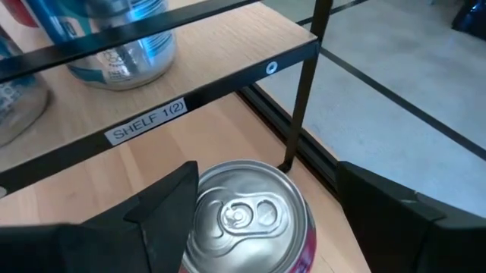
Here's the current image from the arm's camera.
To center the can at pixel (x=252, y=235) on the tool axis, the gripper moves 0.6 cm left and 1.2 cm down.
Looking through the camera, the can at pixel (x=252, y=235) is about 9.3 cm away.
